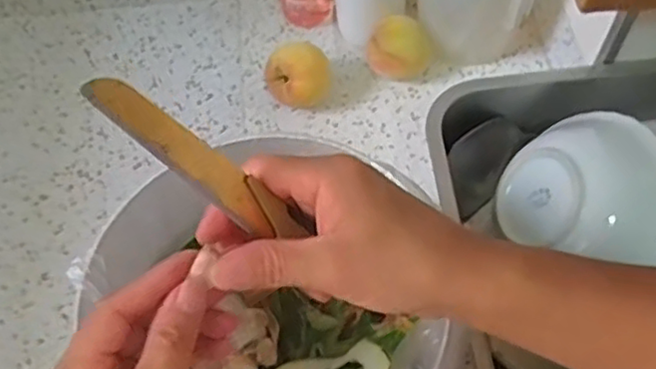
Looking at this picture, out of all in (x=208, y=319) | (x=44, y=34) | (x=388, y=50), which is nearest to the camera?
(x=208, y=319)

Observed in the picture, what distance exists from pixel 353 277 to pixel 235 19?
518 millimetres

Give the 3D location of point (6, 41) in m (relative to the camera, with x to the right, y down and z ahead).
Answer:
(-0.342, -0.153, 0.742)

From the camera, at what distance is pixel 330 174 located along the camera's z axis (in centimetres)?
29.4

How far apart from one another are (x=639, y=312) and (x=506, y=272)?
61 millimetres

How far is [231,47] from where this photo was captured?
0.727 meters

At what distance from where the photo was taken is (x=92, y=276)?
1.279ft

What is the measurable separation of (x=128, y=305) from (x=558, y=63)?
0.523 m

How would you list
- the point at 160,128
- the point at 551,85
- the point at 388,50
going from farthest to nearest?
the point at 388,50 > the point at 551,85 > the point at 160,128

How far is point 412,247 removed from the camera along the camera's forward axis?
0.283 metres

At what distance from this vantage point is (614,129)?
1.682 feet

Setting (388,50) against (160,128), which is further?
(388,50)

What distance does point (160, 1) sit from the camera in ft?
2.481

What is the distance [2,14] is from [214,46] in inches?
9.33

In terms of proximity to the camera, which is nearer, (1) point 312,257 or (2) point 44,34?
(1) point 312,257

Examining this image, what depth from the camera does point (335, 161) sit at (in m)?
0.298

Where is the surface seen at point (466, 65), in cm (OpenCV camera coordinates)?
(14.8, -12.7, 70.7)

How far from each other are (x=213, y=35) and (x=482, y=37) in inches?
11.26

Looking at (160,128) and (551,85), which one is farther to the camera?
(551,85)

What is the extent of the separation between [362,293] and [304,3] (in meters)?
0.493

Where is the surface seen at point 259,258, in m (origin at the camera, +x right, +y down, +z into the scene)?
(-0.029, 0.032, 0.293)

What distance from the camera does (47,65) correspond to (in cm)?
72.5

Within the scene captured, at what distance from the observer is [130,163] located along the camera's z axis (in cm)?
66.5
